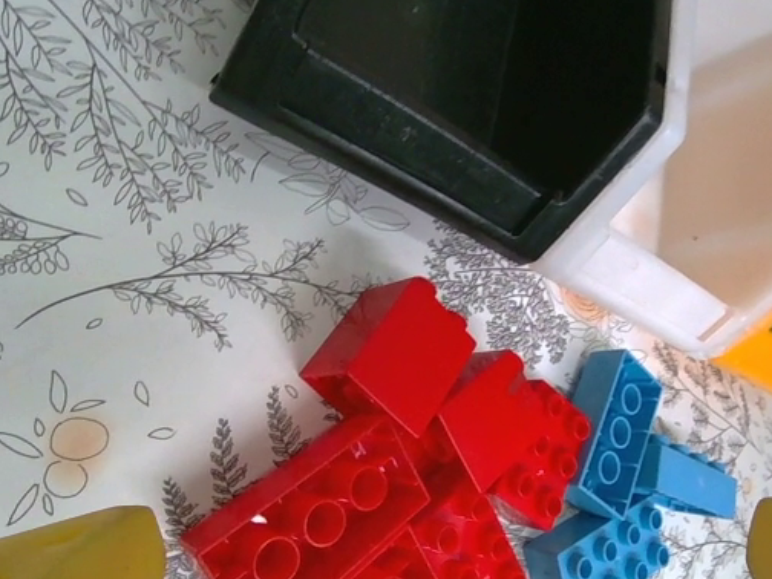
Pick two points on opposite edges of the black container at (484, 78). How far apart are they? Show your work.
True size: about 13.4 cm
Opposite edges: (215, 101), (662, 101)
Size in the image = 662 - 215 = 447 px
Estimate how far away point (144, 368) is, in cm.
16.2
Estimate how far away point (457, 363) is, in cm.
18.8
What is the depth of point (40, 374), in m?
0.15
